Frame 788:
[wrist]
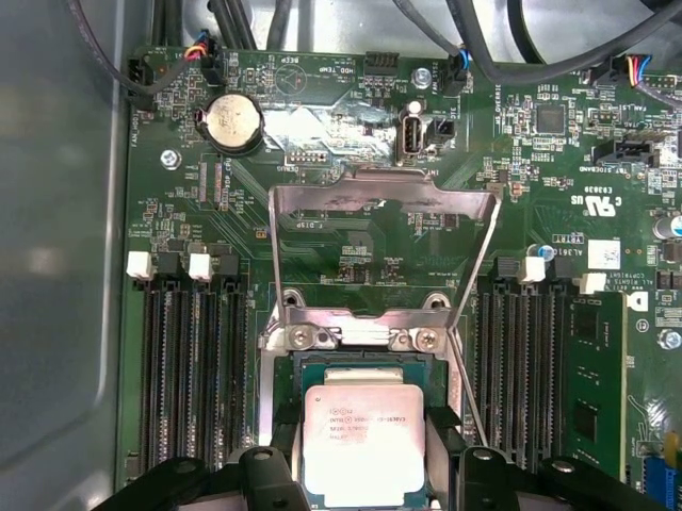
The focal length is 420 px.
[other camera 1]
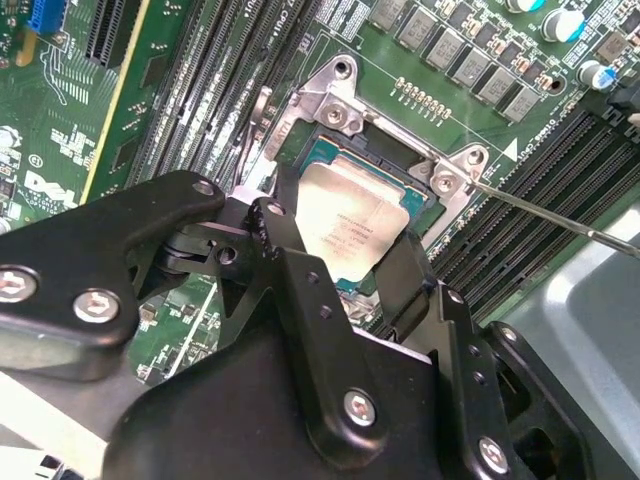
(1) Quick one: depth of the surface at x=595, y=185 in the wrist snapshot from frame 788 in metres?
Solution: 0.166 m
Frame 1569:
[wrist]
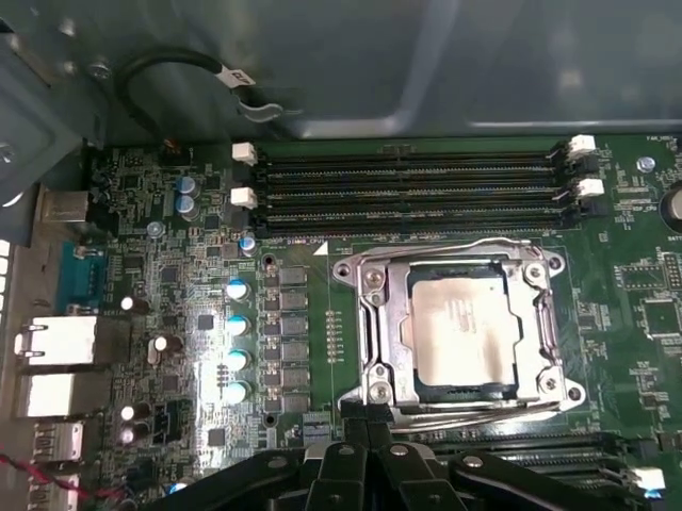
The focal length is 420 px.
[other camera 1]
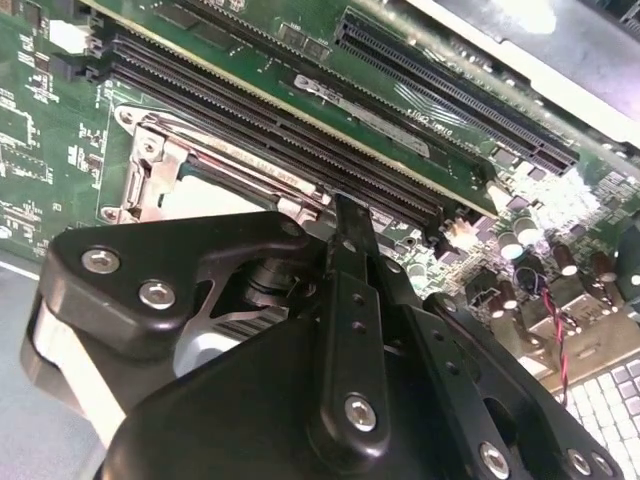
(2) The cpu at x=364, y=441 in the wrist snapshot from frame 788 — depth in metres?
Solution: 0.147 m
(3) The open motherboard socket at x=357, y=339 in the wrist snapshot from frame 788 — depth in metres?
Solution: 0.154 m
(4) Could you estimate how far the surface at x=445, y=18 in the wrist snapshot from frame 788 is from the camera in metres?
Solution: 0.178 m
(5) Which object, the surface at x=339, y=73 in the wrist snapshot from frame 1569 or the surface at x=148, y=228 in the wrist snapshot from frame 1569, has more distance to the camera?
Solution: the surface at x=148, y=228 in the wrist snapshot from frame 1569
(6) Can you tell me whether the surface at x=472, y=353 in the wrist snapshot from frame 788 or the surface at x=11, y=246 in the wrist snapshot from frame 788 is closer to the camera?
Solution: the surface at x=11, y=246 in the wrist snapshot from frame 788
